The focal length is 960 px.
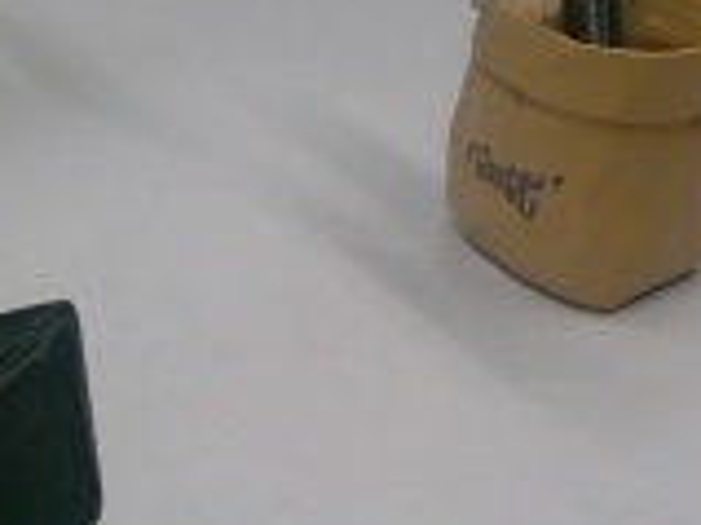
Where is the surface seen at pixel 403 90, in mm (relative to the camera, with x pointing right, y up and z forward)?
(24, 72, 404)

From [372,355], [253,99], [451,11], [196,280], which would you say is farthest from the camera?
[451,11]

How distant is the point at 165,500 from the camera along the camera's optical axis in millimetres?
208

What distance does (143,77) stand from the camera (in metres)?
0.414

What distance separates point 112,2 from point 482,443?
0.354 meters

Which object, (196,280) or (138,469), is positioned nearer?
(138,469)

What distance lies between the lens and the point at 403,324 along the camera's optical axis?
263 mm

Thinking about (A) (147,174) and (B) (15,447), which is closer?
(B) (15,447)

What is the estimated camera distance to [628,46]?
0.943 ft

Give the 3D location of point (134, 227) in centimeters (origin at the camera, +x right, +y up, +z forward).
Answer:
(-6.5, 1.1, 30.7)

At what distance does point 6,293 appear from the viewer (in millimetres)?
276

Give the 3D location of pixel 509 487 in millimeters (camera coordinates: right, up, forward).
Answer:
(36, -50, 210)

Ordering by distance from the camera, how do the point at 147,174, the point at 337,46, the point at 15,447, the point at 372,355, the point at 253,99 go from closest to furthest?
the point at 15,447 → the point at 372,355 → the point at 147,174 → the point at 253,99 → the point at 337,46

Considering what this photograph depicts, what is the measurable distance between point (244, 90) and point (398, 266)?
0.148 m

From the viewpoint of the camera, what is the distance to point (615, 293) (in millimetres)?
261

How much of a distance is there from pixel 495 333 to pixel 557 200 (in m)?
0.040

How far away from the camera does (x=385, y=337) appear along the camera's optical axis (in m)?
0.258

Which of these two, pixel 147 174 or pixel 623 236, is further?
pixel 147 174

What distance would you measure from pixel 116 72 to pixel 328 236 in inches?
6.36

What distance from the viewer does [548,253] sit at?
26.1cm

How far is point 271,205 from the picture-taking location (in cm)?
31.9

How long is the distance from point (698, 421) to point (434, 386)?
6.6 centimetres

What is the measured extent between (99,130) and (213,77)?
0.217ft
